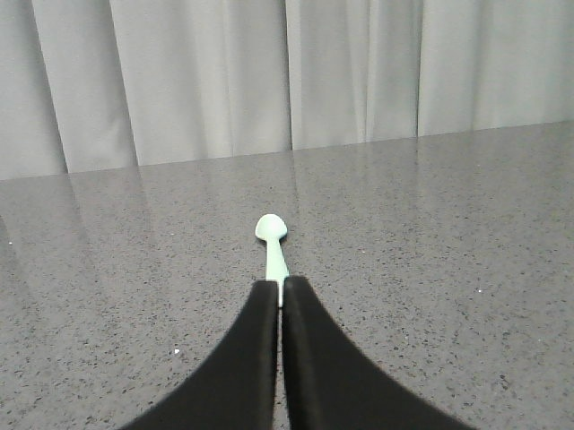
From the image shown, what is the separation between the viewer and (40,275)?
429 mm

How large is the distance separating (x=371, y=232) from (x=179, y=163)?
42.5 cm

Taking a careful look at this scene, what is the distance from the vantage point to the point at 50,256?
468 mm

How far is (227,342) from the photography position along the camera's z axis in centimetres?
8.4

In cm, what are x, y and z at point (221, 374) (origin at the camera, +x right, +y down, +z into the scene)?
(-0.9, 2.9, 7.3)

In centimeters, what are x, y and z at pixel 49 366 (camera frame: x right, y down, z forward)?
(-15.3, 11.4, 30.3)

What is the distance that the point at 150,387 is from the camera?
0.907 ft

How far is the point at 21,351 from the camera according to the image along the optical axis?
0.322 meters

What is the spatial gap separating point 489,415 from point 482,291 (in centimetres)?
12.2

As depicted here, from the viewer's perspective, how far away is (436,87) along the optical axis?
0.778 m

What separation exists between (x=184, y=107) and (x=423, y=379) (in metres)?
0.614

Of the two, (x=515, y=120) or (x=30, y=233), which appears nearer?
(x=30, y=233)

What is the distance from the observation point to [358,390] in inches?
2.70

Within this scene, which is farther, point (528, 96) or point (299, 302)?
point (528, 96)

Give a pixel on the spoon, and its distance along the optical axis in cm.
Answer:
[271, 231], 44.9 cm

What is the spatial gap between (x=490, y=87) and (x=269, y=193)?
19.27 inches

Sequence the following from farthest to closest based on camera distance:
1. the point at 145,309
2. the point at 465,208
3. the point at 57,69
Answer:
the point at 57,69 → the point at 465,208 → the point at 145,309

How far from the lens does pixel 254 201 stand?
0.571 meters
